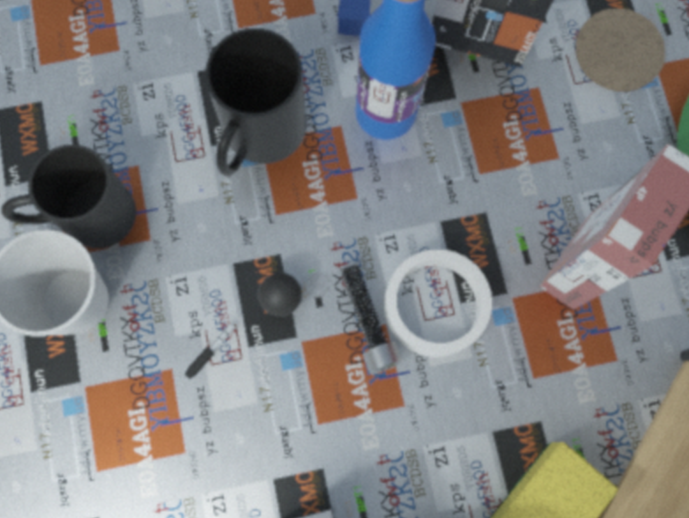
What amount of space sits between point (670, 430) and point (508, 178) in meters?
0.269

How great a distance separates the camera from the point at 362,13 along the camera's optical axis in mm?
747

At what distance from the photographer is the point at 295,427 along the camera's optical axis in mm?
685

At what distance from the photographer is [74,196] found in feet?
2.387

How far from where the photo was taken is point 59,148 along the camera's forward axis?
0.649m

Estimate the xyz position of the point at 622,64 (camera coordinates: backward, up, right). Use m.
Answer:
(-0.768, 0.191, 0.273)

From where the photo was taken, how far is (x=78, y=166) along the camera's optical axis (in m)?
0.691

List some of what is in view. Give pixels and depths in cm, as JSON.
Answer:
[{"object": "ball", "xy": [281, 295], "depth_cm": 67.3}, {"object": "mug", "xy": [254, 87], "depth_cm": 75.4}]

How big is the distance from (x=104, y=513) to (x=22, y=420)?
0.112 metres

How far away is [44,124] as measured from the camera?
0.748 metres

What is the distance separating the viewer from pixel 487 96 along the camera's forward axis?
76.2 centimetres

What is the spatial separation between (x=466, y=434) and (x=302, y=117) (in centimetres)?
32.0

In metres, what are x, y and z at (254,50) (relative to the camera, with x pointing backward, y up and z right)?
(-0.686, 0.184, -0.079)

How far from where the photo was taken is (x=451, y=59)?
0.771 m
